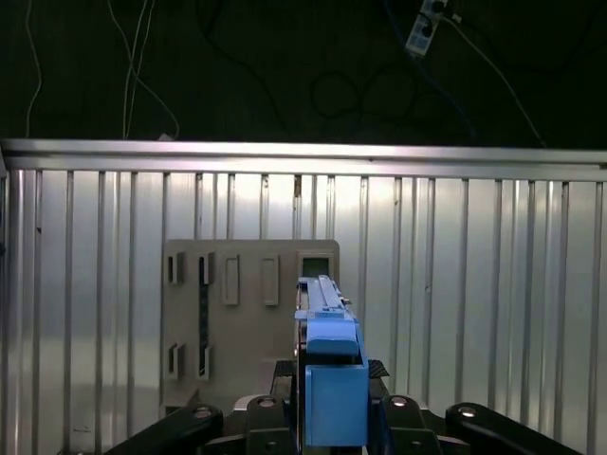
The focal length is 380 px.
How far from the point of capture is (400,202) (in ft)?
1.474

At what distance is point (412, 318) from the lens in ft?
1.470

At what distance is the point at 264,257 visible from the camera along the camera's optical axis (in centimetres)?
43.3

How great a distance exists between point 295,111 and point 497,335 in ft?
3.303

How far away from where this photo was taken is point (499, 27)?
4.104 feet

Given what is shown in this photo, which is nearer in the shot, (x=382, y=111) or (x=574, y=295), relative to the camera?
(x=574, y=295)

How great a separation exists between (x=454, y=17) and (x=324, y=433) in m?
1.469

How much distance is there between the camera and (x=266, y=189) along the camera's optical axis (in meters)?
0.455

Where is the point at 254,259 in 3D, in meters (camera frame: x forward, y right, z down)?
(0.441, -0.055, 0.031)

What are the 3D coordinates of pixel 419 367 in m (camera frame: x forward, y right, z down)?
(0.448, 0.141, 0.161)

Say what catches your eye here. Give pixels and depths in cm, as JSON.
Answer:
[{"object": "disk", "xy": [327, 380], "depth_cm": 12.3}]

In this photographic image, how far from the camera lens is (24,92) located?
1.297m

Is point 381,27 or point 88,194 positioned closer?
point 88,194

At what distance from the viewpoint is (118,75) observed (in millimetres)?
1281

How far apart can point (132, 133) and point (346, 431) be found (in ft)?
4.480

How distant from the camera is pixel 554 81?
4.099 ft

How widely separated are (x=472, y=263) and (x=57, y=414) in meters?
0.540

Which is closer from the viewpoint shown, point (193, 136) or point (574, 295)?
point (574, 295)
